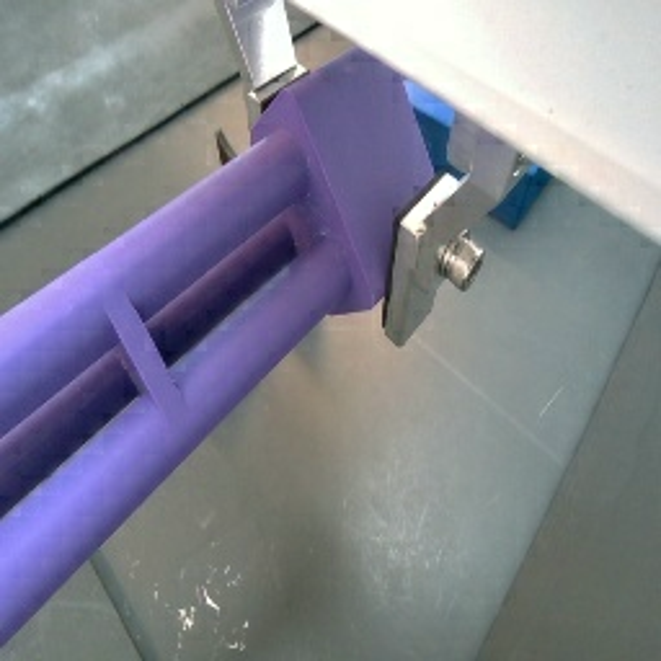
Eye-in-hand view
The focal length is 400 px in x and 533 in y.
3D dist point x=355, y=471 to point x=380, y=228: 19 centimeters
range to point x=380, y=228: 12 centimeters
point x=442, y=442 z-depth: 29 centimeters
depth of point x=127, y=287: 9 centimeters
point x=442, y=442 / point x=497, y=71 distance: 25 centimeters
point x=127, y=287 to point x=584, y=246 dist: 41 centimeters
